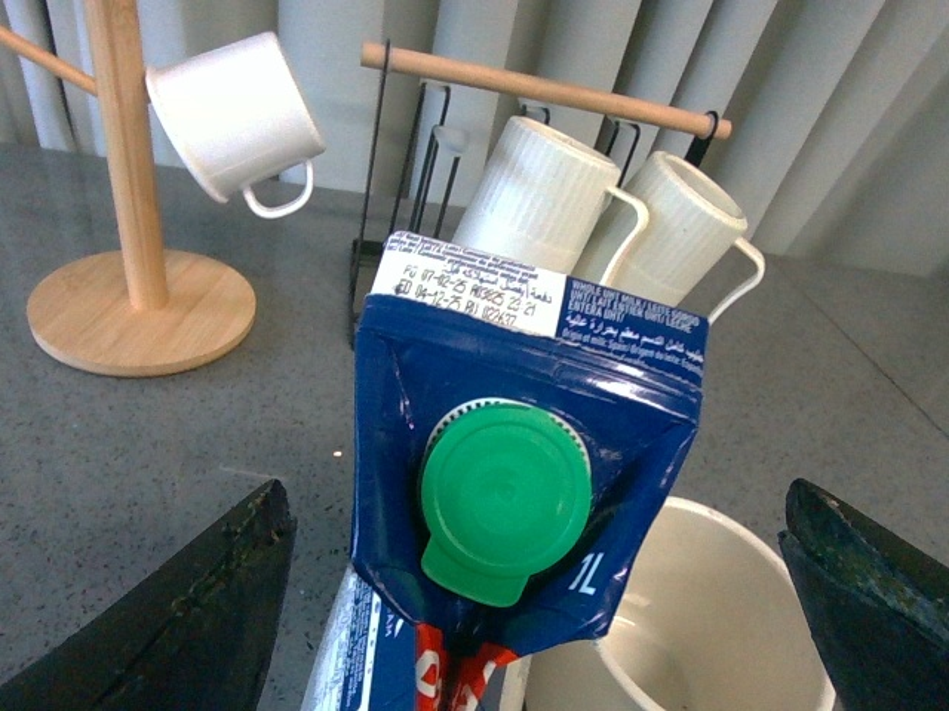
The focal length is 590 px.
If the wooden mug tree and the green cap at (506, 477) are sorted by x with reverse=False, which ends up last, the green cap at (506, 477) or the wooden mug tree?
the green cap
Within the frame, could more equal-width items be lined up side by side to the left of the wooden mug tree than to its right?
no
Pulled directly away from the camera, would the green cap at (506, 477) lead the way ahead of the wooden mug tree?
no
